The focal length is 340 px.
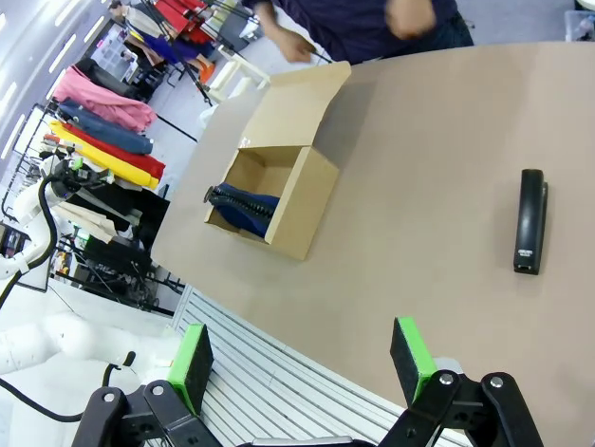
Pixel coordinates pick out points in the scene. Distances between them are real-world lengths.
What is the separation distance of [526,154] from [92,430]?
1.670 ft

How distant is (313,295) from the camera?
21.71 inches

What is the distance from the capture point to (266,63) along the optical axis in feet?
10.257

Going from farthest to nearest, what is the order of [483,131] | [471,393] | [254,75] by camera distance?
1. [254,75]
2. [483,131]
3. [471,393]

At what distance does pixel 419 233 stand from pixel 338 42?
51.7cm

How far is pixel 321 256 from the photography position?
0.573m

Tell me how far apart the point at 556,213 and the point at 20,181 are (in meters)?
2.396

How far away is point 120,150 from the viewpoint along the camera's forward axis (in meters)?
1.835

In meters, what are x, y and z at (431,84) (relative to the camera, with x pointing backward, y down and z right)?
(-0.544, -0.246, 0.237)

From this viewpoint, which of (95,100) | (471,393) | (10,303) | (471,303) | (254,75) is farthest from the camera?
(254,75)

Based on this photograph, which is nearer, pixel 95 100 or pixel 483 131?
pixel 483 131

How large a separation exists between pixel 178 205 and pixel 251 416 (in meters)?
0.665

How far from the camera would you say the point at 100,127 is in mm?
1730

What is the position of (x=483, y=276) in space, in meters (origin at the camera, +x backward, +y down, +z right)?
(-0.380, 0.065, 0.231)

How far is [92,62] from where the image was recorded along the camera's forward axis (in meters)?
1.709

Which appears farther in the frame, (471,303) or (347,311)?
(347,311)

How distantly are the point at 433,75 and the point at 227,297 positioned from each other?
1.966ft

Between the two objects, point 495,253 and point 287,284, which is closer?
point 495,253

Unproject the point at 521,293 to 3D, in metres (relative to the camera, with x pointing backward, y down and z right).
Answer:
(-0.339, 0.081, 0.263)

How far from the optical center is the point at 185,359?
10.9 cm

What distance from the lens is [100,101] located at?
1.782m

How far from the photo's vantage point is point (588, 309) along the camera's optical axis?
272 mm

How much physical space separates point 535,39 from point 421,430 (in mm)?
2001
